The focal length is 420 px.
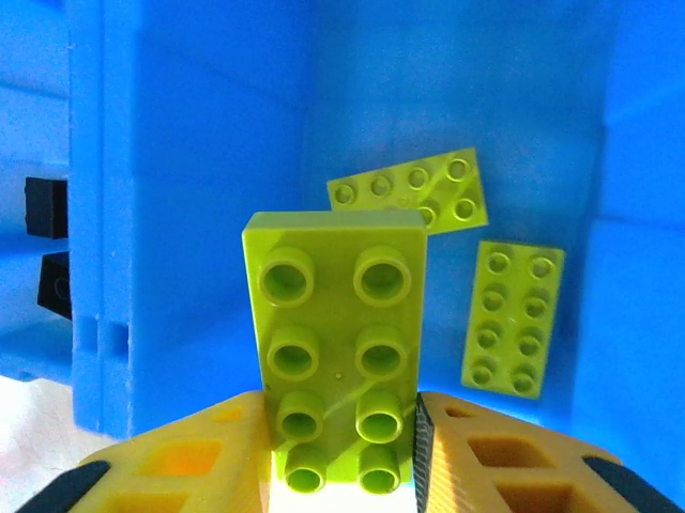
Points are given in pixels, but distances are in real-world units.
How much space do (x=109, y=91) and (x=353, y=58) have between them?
119 mm

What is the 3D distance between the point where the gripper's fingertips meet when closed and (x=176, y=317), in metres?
0.068

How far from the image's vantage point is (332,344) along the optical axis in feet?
0.256

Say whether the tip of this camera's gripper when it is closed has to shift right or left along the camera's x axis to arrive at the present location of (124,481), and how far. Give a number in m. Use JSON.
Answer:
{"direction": "left", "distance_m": 0.031}

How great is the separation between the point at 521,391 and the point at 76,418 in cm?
16.4

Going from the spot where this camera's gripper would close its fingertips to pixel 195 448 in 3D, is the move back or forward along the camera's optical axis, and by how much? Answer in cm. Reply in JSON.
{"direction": "back", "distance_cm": 2.3}

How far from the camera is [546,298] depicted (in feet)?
0.548

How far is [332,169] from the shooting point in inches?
8.07

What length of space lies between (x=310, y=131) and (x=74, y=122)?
11.1 cm

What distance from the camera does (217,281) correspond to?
15.2 centimetres

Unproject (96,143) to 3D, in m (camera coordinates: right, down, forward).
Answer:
(-0.064, -0.031, 0.111)

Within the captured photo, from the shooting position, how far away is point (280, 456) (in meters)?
0.088

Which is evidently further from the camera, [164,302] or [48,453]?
[48,453]

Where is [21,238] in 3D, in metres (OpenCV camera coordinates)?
(-0.176, -0.011, 0.233)

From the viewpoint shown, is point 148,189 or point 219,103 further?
point 219,103

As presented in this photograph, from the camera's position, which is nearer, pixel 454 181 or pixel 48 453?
pixel 454 181

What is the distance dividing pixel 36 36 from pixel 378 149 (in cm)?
19.6

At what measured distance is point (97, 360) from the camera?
0.402 ft

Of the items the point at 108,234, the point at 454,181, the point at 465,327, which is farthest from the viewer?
the point at 465,327

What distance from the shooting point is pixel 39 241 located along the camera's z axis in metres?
0.237

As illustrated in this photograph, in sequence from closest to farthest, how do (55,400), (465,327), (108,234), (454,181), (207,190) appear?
(108,234) < (207,190) < (454,181) < (465,327) < (55,400)

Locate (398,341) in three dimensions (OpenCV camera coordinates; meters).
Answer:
(0.011, 0.015, 0.074)

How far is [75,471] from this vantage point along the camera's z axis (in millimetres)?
61

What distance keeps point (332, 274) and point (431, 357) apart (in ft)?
0.477

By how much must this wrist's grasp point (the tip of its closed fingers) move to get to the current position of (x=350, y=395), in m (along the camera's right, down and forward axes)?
(0.001, -0.008, -0.011)

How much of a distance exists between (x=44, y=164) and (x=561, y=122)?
0.902ft

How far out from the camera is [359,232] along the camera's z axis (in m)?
0.070
